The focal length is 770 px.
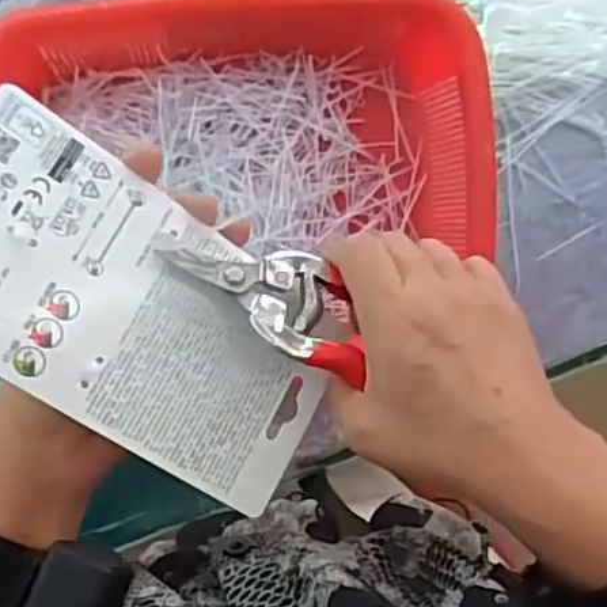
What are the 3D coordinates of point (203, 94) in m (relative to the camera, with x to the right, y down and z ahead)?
(-0.071, -0.145, 0.559)

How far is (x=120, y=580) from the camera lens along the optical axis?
304 millimetres

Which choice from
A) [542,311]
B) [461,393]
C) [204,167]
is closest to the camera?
[461,393]

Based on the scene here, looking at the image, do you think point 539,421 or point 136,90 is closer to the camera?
point 539,421

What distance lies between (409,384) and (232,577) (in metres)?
0.111

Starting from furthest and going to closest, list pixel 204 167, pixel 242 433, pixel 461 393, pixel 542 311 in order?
1. pixel 542 311
2. pixel 204 167
3. pixel 242 433
4. pixel 461 393

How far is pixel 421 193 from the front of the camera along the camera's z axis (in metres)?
0.598

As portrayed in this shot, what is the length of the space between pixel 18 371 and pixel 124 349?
0.139 feet

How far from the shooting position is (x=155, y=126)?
549 mm

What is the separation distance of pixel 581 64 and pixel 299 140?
229 millimetres

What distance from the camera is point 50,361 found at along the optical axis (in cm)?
29.7

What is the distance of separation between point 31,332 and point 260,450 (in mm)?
109

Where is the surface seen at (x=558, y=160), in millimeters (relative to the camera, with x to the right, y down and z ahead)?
(202, -111, 627)

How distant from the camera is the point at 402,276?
328mm

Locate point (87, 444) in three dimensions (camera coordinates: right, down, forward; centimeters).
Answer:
(-9.2, 6.0, 32.2)

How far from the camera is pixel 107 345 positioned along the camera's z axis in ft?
1.016

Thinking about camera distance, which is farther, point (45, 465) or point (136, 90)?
point (136, 90)

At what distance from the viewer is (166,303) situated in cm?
32.4

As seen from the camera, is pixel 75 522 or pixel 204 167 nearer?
pixel 75 522

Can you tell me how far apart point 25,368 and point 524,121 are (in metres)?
0.456

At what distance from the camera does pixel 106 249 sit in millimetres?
315

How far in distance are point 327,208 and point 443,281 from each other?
25.6 cm

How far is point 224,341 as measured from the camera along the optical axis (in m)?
0.333
